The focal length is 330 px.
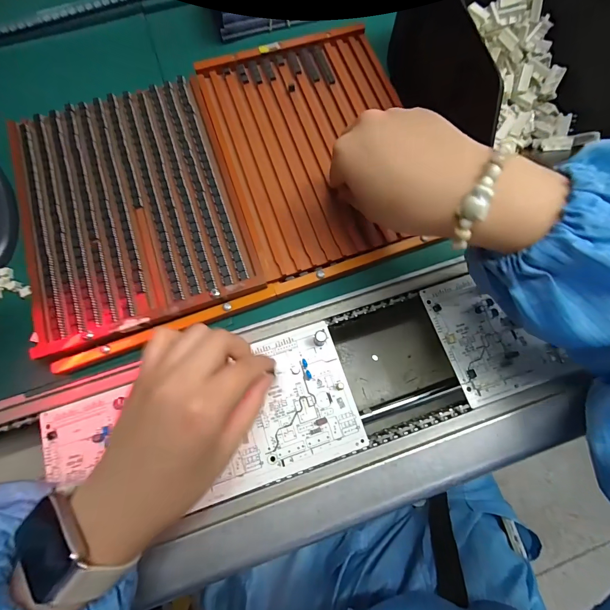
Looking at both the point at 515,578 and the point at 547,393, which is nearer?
the point at 547,393

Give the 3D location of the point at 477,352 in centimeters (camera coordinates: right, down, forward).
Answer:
(15.5, 4.3, 29.8)

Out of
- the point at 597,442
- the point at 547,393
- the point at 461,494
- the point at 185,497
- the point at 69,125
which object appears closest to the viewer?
the point at 185,497

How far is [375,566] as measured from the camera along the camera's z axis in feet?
1.078

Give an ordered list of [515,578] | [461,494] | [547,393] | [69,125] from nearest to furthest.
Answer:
[547,393] < [69,125] < [515,578] < [461,494]

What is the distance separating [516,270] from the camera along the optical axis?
182 millimetres

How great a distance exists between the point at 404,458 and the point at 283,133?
1.009ft

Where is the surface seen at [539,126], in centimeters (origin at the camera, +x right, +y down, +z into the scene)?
(23.1, -17.6, 32.7)

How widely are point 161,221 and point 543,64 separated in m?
0.392

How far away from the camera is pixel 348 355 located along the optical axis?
397mm

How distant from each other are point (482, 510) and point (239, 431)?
1.196 feet

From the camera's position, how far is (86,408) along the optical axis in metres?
0.279

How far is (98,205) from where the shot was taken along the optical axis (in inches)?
11.38

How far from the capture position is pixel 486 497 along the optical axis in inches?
16.96

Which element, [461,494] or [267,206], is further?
[461,494]

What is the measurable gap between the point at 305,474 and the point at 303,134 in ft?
0.994

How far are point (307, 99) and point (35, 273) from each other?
0.957 feet

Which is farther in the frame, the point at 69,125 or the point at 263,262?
the point at 69,125

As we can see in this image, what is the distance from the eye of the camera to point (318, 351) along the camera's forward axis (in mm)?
297

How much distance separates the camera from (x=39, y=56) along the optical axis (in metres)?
0.348

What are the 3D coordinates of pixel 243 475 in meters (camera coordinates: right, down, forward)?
(-0.050, 0.138, 0.268)

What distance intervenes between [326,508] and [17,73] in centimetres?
51.6

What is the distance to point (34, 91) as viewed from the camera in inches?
13.96
